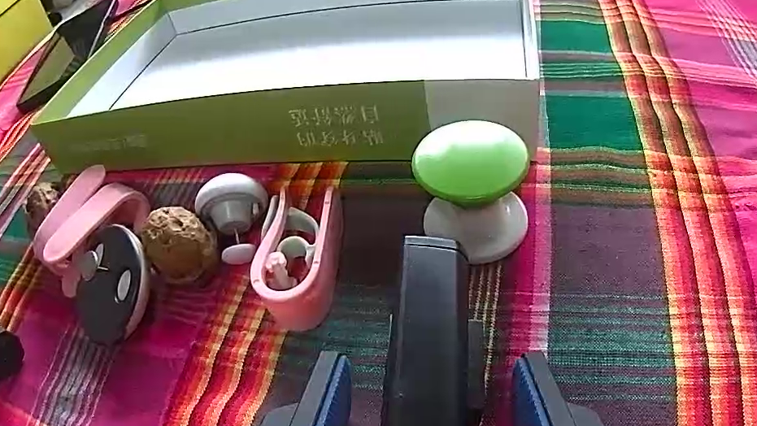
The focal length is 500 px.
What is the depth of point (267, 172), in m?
0.193
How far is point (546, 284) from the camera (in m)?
0.147
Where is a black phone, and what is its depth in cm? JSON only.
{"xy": [80, 34], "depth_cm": 33.9}
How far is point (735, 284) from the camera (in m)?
0.136
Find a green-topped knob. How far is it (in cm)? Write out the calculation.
Location: (468, 163)
Endpoints: (412, 163), (528, 163)
Apparent size = 528 - 412 = 116 px
Real size ≈ 3.3 cm
Depth = focal length * real size / apparent size = 500 * 3.3 / 116 = 14.2 cm
